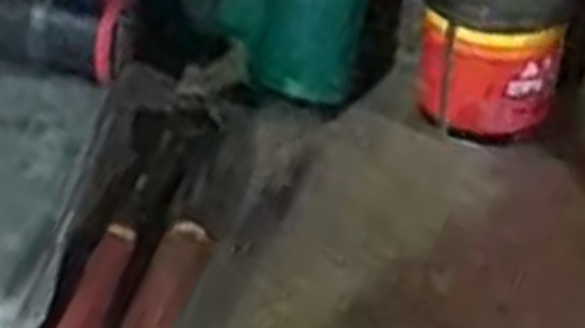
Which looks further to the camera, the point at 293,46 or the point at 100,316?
the point at 293,46

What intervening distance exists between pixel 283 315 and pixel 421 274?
0.067 meters

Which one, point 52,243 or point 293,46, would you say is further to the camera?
point 293,46

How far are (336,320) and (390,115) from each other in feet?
0.520

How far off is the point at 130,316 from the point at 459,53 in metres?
0.210

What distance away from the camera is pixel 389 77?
70.9cm

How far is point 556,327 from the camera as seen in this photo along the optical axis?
554 mm

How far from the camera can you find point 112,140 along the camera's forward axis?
640mm

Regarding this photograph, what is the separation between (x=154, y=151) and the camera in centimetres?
63.4

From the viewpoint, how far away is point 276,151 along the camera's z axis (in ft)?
2.111

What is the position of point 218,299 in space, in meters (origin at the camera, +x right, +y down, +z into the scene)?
(-0.032, 0.058, 0.557)

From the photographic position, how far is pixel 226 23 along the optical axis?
2.225 ft

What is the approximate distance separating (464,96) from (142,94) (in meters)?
0.170

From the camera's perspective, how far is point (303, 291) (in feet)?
1.857

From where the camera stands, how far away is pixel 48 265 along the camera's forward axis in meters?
0.551

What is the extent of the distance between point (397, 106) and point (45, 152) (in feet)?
0.638

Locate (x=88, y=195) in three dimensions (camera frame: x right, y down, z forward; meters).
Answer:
(-0.093, 0.014, 0.591)

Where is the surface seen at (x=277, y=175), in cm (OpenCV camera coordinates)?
(-0.7, 0.5, 62.8)

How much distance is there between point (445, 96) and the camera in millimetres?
648

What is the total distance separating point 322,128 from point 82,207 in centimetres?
14.2
